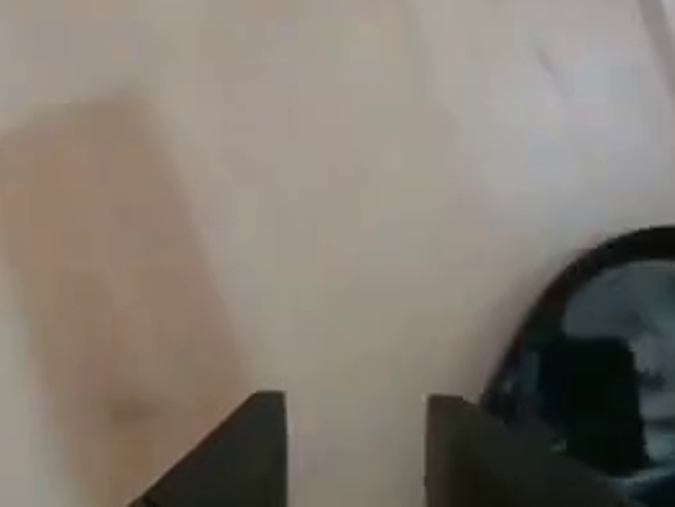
Give the 3D distance separating point 213,337 and the black teardrop plate near 653,363. Report lengths in centimeters. Round it. Return JSON.
Answer: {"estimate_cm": 8}
Camera distance of the black teardrop plate near 653,363, in centimeters? Round it. Return JSON.
Answer: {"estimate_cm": 15}
Let me check the distance from point 128,21 to point 528,97. Report lengths in centimeters. Round it. Return JSON.
Answer: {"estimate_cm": 8}
How far off is point 345,358 from whoever took this picture, in centimeters? Round it. Return JSON.
Answer: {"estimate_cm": 16}
Report the depth value at point 585,226. Report lengths in centimeters. Round it. Return JSON.
Answer: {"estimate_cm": 16}
